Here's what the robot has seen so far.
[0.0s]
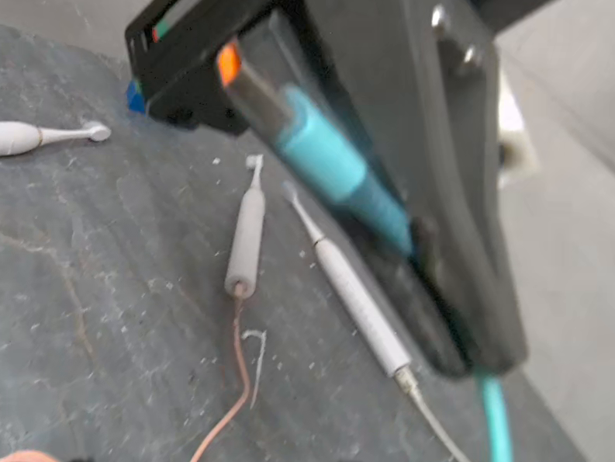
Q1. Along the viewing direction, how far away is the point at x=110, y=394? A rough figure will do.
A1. 30 centimetres

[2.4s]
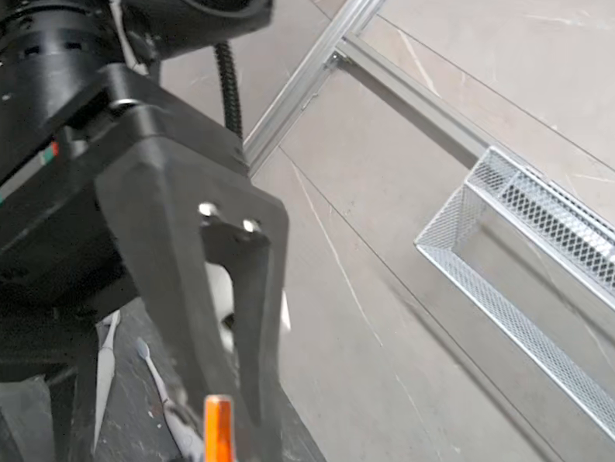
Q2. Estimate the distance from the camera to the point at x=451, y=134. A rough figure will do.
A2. 72 centimetres

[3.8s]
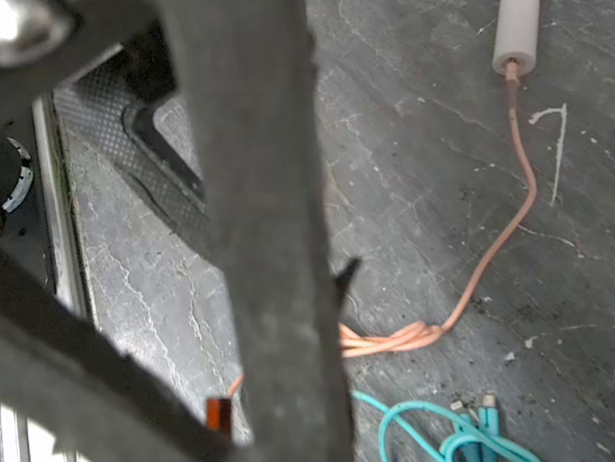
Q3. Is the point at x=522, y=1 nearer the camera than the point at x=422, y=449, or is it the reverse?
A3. The point at x=422, y=449

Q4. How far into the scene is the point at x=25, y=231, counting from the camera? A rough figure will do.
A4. 35 centimetres

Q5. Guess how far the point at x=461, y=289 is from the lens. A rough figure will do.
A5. 32 centimetres

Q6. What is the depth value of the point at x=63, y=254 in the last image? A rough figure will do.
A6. 35 centimetres

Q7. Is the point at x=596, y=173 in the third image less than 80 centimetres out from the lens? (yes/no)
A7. Yes

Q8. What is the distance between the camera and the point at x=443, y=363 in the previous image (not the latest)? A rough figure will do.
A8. 70 centimetres

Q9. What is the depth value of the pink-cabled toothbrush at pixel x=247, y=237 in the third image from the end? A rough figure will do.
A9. 45 centimetres

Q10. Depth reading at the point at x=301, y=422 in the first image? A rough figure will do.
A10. 39 centimetres

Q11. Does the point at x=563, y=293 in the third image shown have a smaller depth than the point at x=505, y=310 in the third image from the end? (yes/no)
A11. No

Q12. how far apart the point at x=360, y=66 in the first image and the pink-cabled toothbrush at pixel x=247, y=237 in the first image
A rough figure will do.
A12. 37 centimetres

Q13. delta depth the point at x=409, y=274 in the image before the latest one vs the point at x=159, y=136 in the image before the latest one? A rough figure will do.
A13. 63 centimetres

